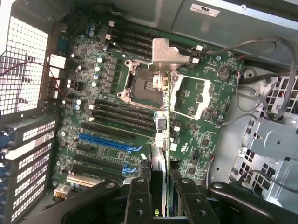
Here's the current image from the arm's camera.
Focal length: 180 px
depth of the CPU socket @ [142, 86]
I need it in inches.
Its depth is about 12.4 in.

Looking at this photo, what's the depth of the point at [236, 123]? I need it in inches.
13.6 in or so.

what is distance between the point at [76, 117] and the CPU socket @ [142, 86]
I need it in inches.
Looks like 5.1 in.

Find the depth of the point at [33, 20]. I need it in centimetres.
Approximately 22.3 cm.

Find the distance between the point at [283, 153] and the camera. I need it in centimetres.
Maybe 25.2 cm.

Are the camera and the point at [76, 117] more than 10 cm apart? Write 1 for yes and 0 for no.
1

